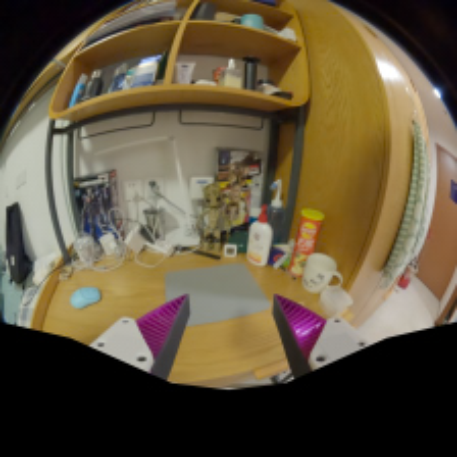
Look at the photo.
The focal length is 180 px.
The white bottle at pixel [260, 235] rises 0.164 m from the table.
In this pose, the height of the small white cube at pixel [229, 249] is 0.040 m.
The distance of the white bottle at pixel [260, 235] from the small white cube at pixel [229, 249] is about 0.140 m.
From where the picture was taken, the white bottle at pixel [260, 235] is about 0.541 m away.
